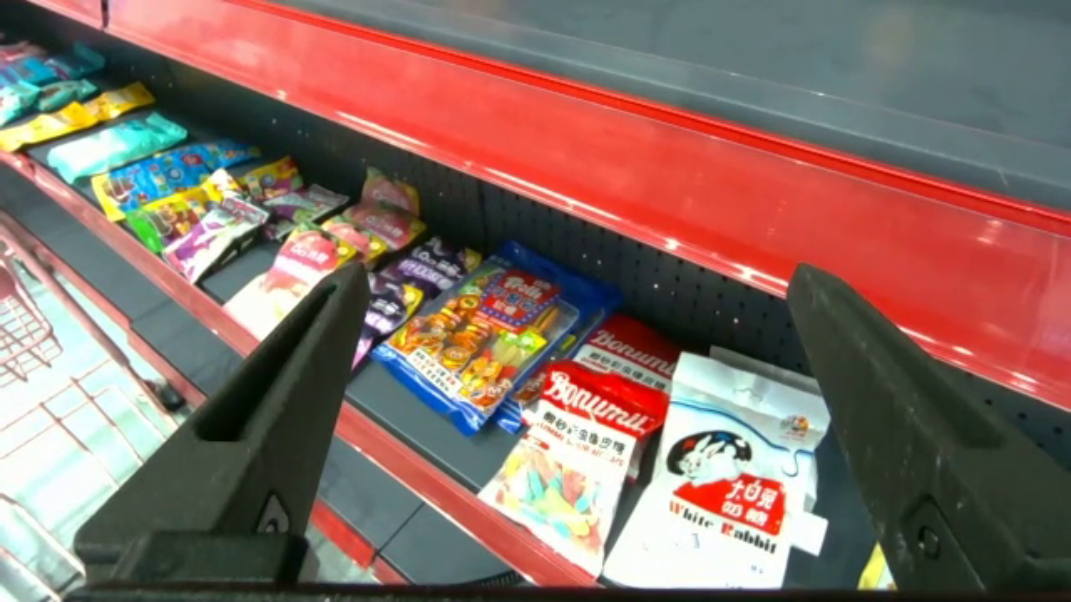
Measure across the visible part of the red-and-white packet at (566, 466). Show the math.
Real span ≈ 16.5 cm
Edge pixels: (537, 538), (605, 374)
Span in the image = √((605 - 537)² + (538 - 374)²) = 178 px
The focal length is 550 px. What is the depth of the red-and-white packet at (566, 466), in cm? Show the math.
Depth = focal length · real span / span in the image = 550 · 16.5 / 178 = 51.0 cm
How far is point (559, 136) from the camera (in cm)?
18.0
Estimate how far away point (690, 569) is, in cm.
45.2
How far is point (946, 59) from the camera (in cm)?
18.1
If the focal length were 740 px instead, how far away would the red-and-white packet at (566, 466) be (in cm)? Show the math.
Depth = focal length · real span / span in the image = 740 · 16.5 / 178 = 68.6 cm
